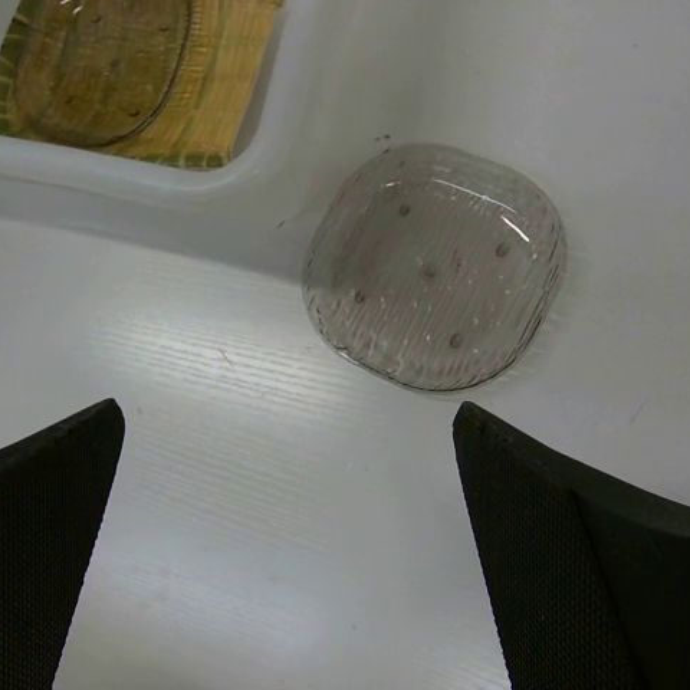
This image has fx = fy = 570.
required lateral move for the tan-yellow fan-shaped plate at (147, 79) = left
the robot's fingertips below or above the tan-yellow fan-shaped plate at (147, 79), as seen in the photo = below
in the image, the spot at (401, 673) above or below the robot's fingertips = below
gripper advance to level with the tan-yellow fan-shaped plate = 13 in
